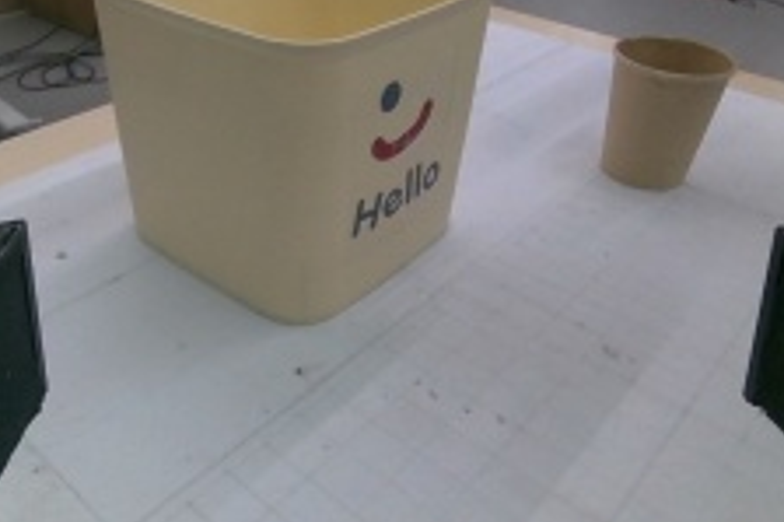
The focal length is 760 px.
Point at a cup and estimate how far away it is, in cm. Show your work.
Location: (663, 110)
Endpoints: (657, 191), (676, 41)
Size in the image = √((676 − 657)² + (191 − 41)²) = 151 px
Physical size ≈ 9.9 cm
Distance = focal length × physical size ÷ size in the image = 760 × 9.9 ÷ 151 = 49.8 cm
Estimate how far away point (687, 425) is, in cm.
32.5
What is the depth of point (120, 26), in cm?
34.9
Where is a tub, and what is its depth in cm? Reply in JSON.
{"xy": [299, 117], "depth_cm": 30.9}
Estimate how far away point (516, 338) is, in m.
0.371
